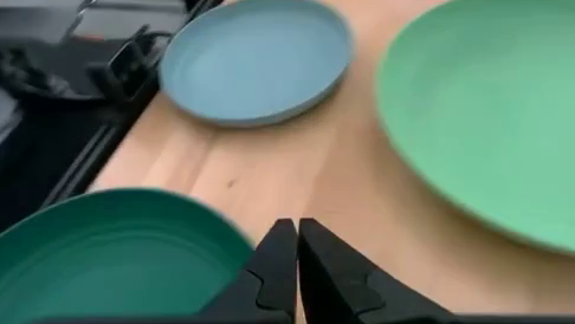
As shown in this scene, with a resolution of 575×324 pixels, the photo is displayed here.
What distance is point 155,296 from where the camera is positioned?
0.768ft

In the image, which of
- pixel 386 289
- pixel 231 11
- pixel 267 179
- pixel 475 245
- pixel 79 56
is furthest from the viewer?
pixel 231 11

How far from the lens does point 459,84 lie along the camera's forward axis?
1.023 ft

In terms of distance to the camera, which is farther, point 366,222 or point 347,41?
point 347,41

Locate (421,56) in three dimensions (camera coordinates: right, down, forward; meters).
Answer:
(0.105, -0.083, 0.315)

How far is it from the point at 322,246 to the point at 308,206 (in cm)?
19.1

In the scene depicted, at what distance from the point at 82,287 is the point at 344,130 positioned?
0.737ft

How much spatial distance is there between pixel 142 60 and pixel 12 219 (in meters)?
0.190

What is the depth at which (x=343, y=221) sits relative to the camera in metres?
0.267

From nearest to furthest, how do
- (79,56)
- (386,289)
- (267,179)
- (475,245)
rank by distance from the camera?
(386,289) < (475,245) < (267,179) < (79,56)

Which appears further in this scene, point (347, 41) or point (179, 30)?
point (179, 30)

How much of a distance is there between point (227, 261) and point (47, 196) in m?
0.198

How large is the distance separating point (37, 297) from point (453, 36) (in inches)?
14.25

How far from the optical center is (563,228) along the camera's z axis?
22.8cm

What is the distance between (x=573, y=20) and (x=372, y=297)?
13.73 inches

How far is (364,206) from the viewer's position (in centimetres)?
27.2

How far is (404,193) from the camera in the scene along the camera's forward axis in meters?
0.275

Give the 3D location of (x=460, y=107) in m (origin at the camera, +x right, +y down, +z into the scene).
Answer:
(0.128, -0.041, 0.299)

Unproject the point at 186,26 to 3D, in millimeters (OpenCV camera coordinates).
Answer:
(-112, -148, 420)

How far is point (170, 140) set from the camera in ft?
1.101

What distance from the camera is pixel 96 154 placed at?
1.111 feet

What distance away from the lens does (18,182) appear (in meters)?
0.343

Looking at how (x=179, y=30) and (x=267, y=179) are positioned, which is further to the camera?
(x=179, y=30)
